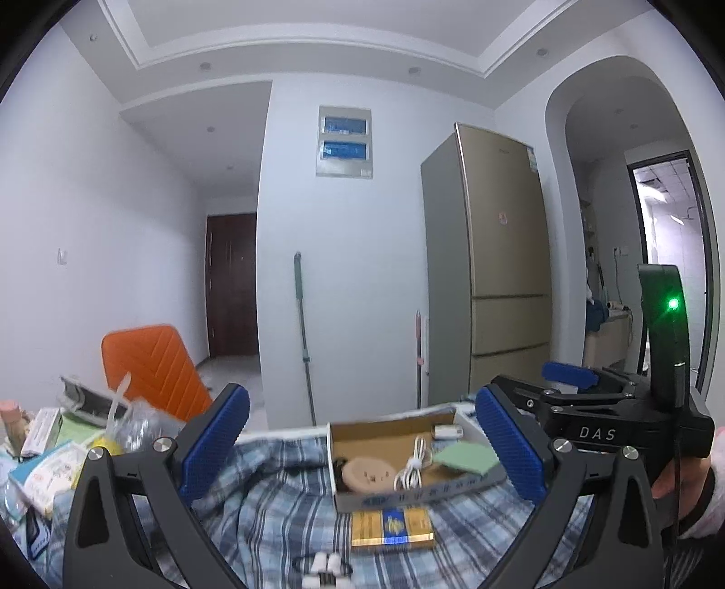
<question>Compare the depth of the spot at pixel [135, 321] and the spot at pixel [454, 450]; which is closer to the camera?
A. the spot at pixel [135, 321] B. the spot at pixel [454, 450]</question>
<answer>B</answer>
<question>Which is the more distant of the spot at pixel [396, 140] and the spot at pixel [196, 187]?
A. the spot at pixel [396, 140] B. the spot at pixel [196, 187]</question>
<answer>B</answer>
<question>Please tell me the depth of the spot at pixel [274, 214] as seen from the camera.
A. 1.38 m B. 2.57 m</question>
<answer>A</answer>
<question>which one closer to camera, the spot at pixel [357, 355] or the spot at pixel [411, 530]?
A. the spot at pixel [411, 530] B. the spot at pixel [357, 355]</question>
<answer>A</answer>
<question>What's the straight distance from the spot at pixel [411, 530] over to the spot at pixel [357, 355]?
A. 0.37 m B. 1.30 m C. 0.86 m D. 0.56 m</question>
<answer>B</answer>
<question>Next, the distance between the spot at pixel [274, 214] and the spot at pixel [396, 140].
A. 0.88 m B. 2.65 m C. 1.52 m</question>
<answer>A</answer>
